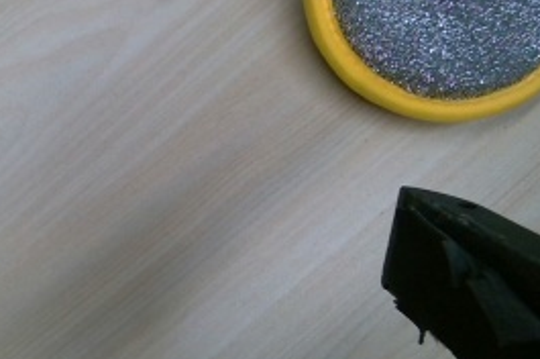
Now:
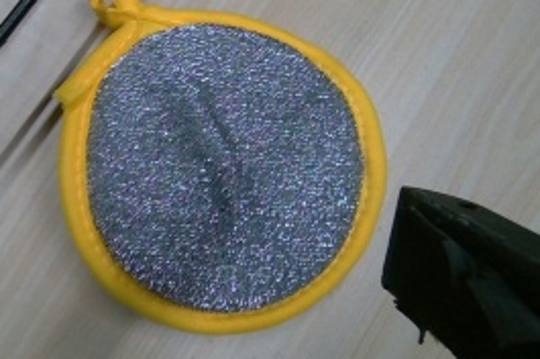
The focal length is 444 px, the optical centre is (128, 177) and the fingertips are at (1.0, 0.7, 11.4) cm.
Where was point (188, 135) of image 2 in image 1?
out of view
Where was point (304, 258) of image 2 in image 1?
[514, 50]
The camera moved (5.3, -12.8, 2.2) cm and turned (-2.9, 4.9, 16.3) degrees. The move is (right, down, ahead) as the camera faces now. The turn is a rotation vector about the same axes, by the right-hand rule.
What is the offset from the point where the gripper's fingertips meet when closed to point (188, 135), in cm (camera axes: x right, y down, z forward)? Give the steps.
Same point in image 1: out of view, so can't triangulate
Depth by eye ≈ 15.9 cm
Right of the camera = (x - centre x) * depth / focal length = (188 - 128) * 15.9 / 444 = 2.1 cm
Down from the camera = (y - centre y) * depth / focal length = (135 - 177) * 15.9 / 444 = -1.5 cm
From the fingertips = (right, down, depth) - fingertips = (2.1, -1.5, 15.9) - (1.0, 0.7, 11.4) = (1.1, -2.2, 4.5) cm
Is that point where the fingertips would close? no
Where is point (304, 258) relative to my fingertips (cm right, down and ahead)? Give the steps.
Same point in image 1: (514, 50)
Lens distortion: small
Without the rotation = (514, 50) rotated by (2.9, -4.9, -16.3) degrees = (409, -60)
Disparity in y = -60 - 258 = -318 px
Pixels from centre = -60 - 177 = -237 px
Depth = (focal length * move down - pixels from centre * move ahead) / disparity = (444 * (-12.8) - (-237) * 2.2) / (-318) = (-5683.2 - (-521.4)) / (-318) = -5161.8 / (-318) = 16.2 cm
Right of the camera = (x - centre x) * depth / focal length = (304 - 128) * 16.2 / 444 = 6.4 cm
Down from the camera = (y - centre y) * depth / focal length = (258 - 177) * 16.2 / 444 = 3.0 cm
From the fingertips = (right, down, depth) - fingertips = (6.4, 3.0, 16.2) - (1.0, 0.7, 11.4) = (5.4, 2.3, 4.8) cm
Is that point where the fingertips would close? no
